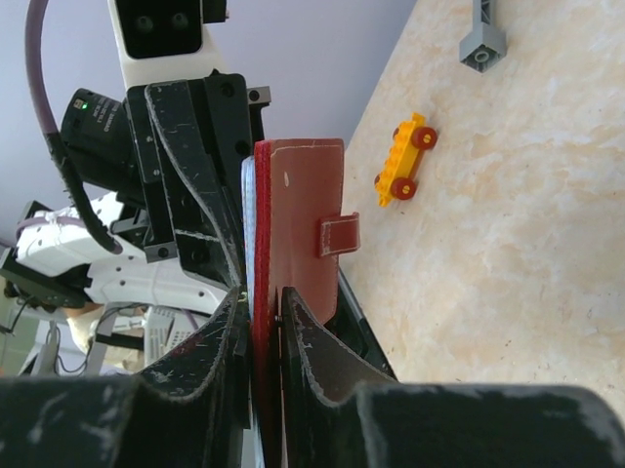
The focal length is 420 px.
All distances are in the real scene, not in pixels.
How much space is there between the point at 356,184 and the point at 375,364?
0.974 feet

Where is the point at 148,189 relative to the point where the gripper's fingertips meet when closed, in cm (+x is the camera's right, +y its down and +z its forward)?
(-7.5, -4.6, 8.0)

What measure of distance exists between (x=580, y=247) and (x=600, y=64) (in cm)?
14.8

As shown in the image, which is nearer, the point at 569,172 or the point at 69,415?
the point at 69,415

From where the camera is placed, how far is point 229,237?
17.8cm

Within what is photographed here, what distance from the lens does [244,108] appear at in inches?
8.40

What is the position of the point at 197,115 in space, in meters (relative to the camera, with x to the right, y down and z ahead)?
(-0.058, -0.060, 0.209)

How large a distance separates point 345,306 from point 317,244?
1.371 feet

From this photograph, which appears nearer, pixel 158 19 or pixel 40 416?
pixel 40 416

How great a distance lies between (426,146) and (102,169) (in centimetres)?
37.1

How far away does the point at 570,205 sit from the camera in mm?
332

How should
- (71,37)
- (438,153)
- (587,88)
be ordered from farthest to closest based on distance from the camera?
1. (71,37)
2. (438,153)
3. (587,88)

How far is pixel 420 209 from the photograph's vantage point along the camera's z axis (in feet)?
1.656

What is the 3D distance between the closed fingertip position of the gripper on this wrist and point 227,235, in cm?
4.2

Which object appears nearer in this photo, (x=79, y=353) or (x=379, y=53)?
(x=379, y=53)

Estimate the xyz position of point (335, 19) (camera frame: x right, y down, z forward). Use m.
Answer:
(0.037, -0.357, 0.707)

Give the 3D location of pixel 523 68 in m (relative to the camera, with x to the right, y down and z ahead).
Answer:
(0.201, -0.158, 0.419)

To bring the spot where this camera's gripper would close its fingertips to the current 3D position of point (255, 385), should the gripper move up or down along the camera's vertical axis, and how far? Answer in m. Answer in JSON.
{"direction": "down", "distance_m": 0.022}

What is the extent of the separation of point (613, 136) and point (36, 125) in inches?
30.56

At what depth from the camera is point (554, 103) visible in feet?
1.233

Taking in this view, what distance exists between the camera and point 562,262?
0.325 m

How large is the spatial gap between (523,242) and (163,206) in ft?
0.947

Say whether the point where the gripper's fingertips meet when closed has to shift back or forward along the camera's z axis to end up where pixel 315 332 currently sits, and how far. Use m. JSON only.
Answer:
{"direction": "back", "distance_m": 0.050}

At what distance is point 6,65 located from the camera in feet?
2.049

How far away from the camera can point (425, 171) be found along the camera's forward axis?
519 mm

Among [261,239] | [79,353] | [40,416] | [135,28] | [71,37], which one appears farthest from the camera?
[79,353]

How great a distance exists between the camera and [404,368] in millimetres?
447
